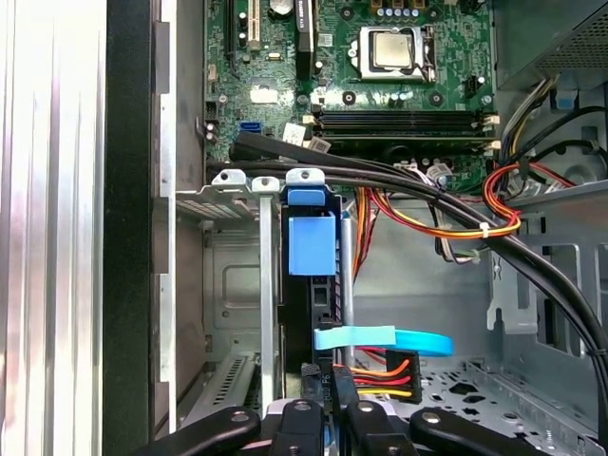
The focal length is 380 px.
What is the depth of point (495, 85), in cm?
33.1
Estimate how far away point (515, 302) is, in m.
0.27
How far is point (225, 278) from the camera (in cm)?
31.7
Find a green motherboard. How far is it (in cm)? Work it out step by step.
Position in the image: (254, 85)
Endpoints: (206, 79), (492, 79)
Size in pixels = 492 - 206 = 286 px
True size ≈ 24.4 cm
Distance from the camera = focal length · true size / size in pixels = 380 · 24.4 / 286 = 32.4 cm
